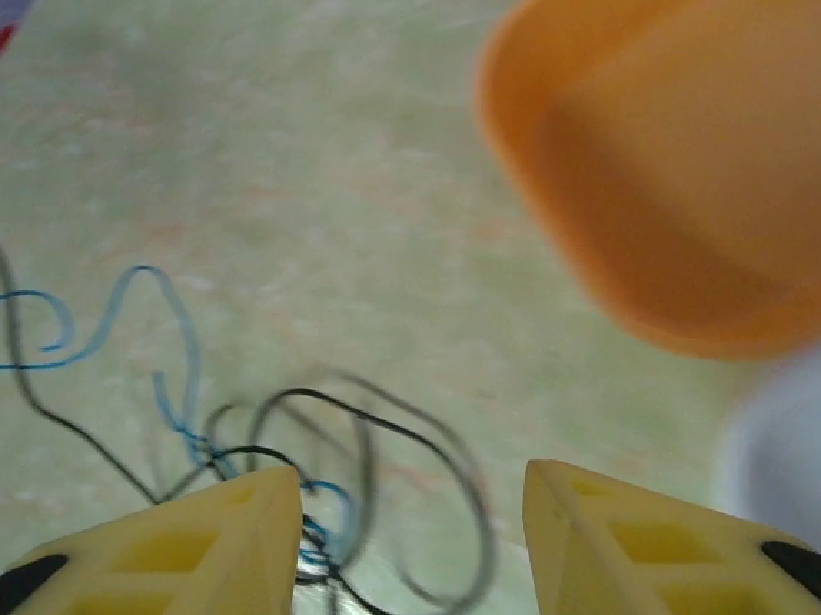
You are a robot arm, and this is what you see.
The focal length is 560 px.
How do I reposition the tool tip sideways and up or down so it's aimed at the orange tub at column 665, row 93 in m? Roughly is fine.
0.12 metres to the right / 0.04 metres up
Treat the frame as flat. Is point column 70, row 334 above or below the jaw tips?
above
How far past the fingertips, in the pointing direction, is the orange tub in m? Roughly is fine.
0.20 metres
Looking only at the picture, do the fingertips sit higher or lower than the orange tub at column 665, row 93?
lower
